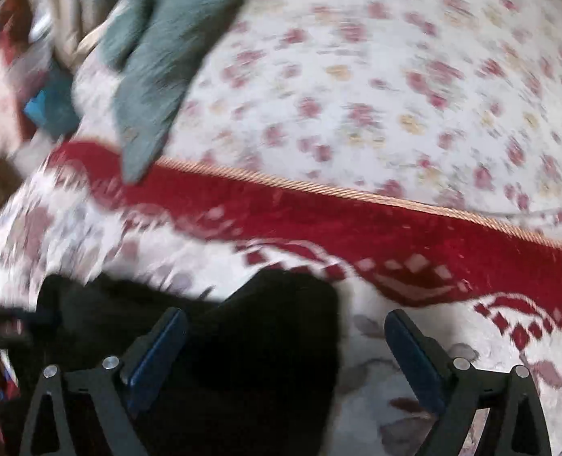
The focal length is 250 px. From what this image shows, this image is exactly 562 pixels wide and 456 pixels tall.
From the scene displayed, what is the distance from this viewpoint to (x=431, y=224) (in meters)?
0.25

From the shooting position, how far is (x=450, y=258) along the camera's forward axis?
0.23 m

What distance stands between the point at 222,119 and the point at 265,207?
0.14 m

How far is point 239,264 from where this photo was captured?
0.27m

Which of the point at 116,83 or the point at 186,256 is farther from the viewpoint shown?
the point at 116,83

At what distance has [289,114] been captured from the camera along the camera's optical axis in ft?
0.94

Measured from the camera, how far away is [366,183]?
0.900 ft

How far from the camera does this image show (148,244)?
1.043ft

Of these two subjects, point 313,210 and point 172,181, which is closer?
point 313,210

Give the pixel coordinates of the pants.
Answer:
(249, 345)

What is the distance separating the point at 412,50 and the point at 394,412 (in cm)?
35.5

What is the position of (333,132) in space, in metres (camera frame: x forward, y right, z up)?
(0.271, 0.061, 0.113)

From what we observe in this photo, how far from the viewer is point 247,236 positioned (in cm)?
31.1

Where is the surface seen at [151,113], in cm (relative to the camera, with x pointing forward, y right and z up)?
(34.2, -21.7, 19.4)

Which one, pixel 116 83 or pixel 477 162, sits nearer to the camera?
pixel 477 162

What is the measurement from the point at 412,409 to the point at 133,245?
15.45 inches

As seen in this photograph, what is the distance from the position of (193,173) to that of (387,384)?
0.37 m

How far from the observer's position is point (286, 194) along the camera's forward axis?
1.033 feet
